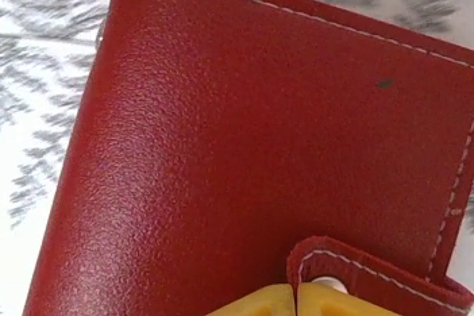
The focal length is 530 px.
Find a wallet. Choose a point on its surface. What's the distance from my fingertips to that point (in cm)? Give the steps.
Where the fingertips would meet: pixel (295, 311), depth ≈ 9.3 cm
Wallet: pixel (272, 137), depth ≈ 10.0 cm
Forward = object depth - fingertip depth = 10.0 - 9.3 = 0.7 cm
Right of the fingertips ≈ -0.4 cm
Down from the fingertips ≈ -3.1 cm
Distance = √(forward² + right² + down²) = √(0.7² + (-0.4)² + (-3.1)²) = 3.2 cm
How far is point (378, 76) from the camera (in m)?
0.101
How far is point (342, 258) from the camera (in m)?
0.097
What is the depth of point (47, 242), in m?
0.104
